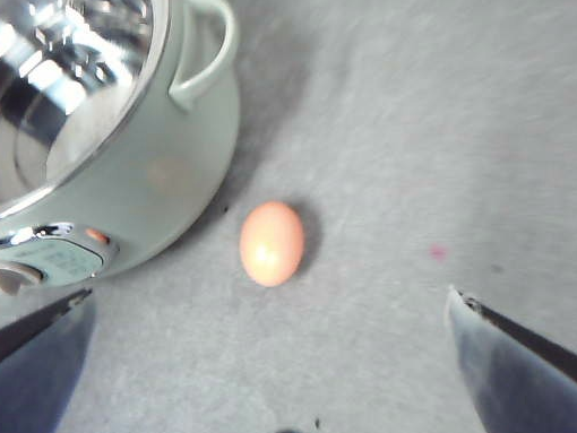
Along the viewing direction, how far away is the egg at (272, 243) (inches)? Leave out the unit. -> 13.1
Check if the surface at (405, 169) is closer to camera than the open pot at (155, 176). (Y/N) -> N
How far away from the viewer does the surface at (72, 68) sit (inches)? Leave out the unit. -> 16.2
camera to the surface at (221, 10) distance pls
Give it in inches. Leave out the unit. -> 12.0
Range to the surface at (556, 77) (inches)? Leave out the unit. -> 14.0
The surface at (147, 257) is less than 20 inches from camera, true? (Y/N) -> Y
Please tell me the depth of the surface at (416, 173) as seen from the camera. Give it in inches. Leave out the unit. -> 14.2
